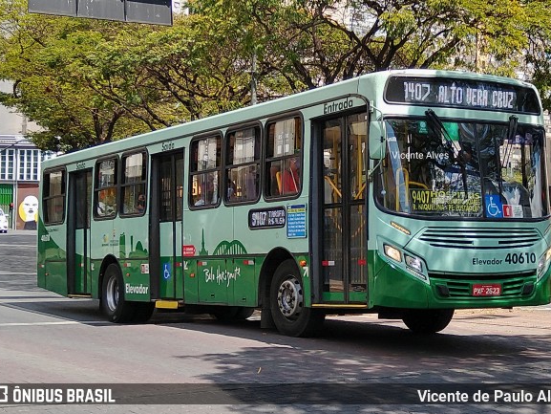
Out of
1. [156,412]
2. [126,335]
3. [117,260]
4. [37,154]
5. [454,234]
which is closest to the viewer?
[156,412]

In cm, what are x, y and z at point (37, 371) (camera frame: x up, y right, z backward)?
(-167, -241, -1012)

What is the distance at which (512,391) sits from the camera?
345 inches

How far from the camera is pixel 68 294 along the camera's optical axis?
758 inches

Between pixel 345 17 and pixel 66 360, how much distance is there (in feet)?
51.2

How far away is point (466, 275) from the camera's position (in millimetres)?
11343

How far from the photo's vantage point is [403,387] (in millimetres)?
8945

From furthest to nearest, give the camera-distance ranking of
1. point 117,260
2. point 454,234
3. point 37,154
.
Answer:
point 37,154 > point 117,260 > point 454,234

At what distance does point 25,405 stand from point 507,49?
14.5m

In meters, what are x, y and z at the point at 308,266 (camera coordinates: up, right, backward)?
(-0.75, 0.42, -12.59)

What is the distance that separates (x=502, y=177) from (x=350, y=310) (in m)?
2.46

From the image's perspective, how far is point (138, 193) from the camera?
55.9ft

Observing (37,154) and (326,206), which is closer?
(326,206)

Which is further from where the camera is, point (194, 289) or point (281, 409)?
point (194, 289)

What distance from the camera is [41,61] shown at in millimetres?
30910

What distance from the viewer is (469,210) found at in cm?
1151

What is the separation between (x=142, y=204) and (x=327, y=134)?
5222 millimetres

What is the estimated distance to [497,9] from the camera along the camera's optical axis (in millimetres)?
19685

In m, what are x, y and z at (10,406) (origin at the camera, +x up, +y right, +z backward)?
(-1.64, -2.17, -8.17)

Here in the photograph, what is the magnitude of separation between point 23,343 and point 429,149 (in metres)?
5.81

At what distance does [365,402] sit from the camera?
8.22 metres

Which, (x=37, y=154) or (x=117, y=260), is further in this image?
(x=37, y=154)

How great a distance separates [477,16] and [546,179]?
7863mm
